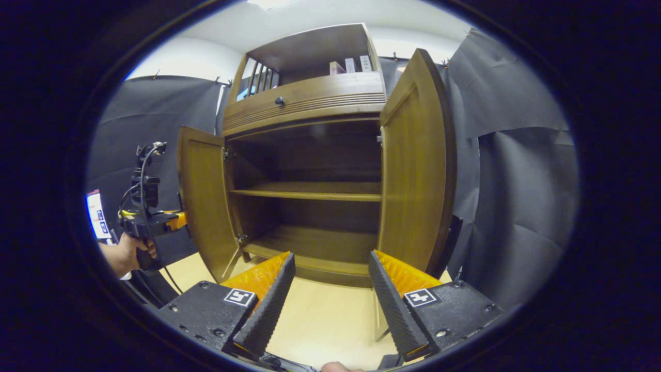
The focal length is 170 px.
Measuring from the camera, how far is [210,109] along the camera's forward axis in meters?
0.860

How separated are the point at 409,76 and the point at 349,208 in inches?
26.91

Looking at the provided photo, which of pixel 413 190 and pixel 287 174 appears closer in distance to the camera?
pixel 413 190

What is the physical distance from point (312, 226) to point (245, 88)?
1219mm

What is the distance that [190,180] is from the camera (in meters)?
0.317

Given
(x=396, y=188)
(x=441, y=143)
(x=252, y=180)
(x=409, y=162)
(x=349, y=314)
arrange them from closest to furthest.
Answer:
(x=441, y=143) → (x=409, y=162) → (x=396, y=188) → (x=349, y=314) → (x=252, y=180)

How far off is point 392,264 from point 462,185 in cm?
101.7

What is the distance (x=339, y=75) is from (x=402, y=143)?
12.41 inches

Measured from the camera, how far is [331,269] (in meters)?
0.491

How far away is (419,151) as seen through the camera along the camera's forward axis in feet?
0.466

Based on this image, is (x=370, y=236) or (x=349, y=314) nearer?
(x=349, y=314)

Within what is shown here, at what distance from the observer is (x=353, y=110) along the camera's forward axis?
0.338m

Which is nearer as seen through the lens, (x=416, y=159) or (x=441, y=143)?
(x=441, y=143)

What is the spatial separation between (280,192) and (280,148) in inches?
14.46

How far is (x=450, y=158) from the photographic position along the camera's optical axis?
0.088 metres

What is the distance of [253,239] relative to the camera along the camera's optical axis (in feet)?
2.152

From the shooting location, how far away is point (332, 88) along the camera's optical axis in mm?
345

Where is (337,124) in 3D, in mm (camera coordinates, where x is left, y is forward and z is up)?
(-16, 392, 190)

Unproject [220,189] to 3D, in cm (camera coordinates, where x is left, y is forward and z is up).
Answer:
(37.6, 46.8, 0.3)

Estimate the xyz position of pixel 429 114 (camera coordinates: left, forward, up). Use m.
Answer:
(-0.079, 0.103, 0.069)

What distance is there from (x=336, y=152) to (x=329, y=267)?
1.703 feet

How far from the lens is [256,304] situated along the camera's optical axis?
0.061 metres

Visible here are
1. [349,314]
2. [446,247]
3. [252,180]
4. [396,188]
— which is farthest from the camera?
[252,180]
